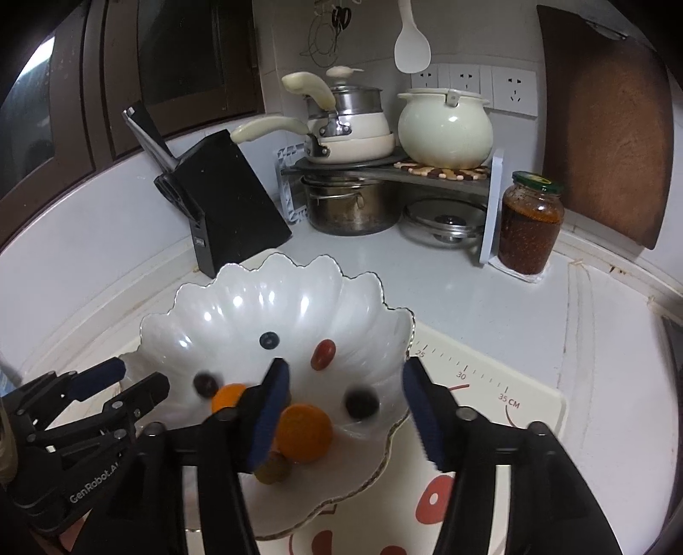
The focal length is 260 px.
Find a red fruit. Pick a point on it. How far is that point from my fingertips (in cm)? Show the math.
Where the fingertips would meet: pixel (347, 366), depth: about 12.9 cm
Red fruit: pixel (322, 354), depth: about 24.6 cm
Ahead = object depth - fingertip depth = 24.6 - 12.9 = 11.7 cm
Right of the fingertips: about -2.2 cm
Down from the fingertips: about 2.1 cm
Straight-line distance = sqrt(ahead^2 + right^2 + down^2) = sqrt(11.7^2 + (-2.2)^2 + 2.1^2) = 12.1 cm
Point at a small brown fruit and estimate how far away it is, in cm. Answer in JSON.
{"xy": [273, 469], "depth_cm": 15.2}
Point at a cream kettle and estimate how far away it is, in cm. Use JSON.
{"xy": [444, 127], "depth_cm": 30.5}
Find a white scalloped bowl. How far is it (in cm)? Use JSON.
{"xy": [205, 299], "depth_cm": 28.4}
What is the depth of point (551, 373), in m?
0.211
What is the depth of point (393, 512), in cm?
14.3
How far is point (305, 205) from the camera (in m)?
0.555
